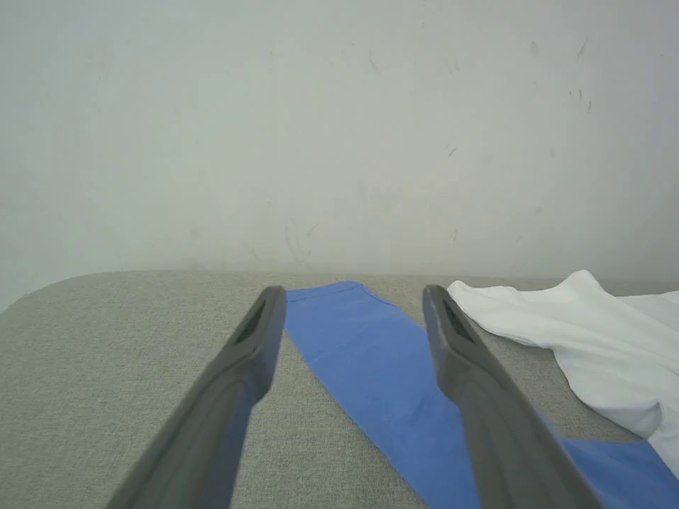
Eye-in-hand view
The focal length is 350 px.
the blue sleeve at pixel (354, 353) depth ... 28 cm
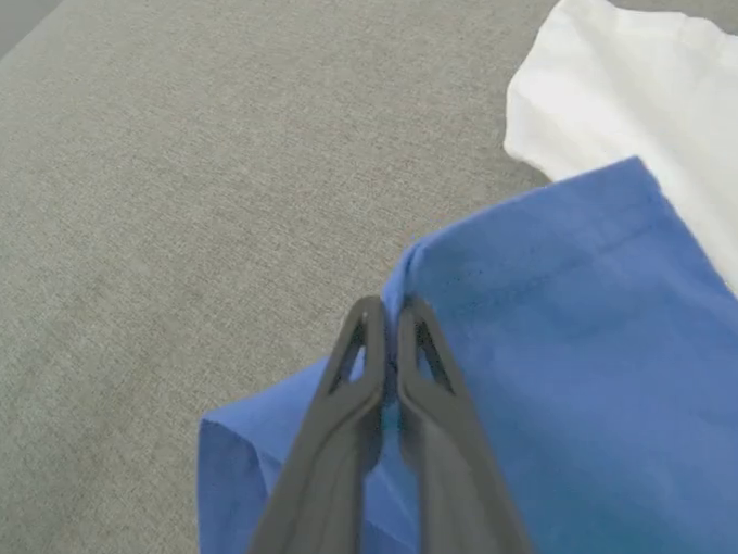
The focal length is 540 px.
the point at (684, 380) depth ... 14 cm
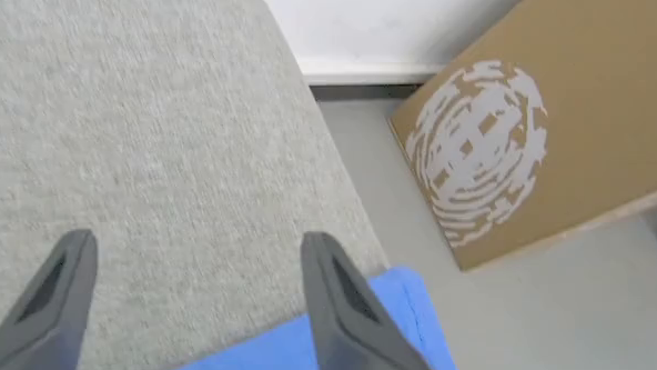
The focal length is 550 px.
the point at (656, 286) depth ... 94 cm
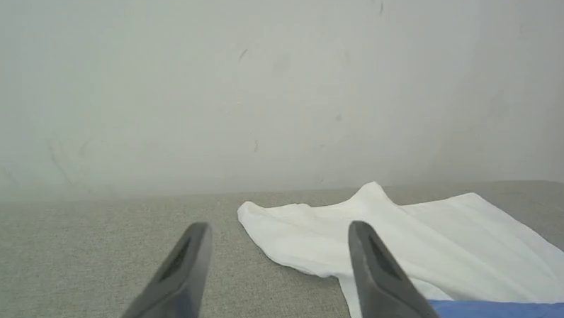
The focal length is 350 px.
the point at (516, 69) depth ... 54 cm
